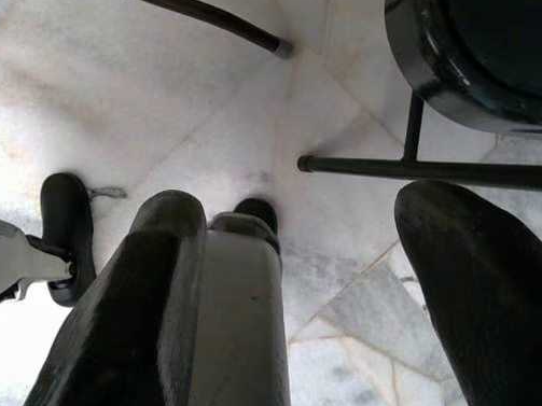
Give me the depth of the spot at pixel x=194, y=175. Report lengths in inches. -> 24.9
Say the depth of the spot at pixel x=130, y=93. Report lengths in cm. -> 61.9
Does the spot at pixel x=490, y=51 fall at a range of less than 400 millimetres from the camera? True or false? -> true
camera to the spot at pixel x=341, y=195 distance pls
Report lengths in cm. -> 63.8
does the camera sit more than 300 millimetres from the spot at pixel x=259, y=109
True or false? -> true
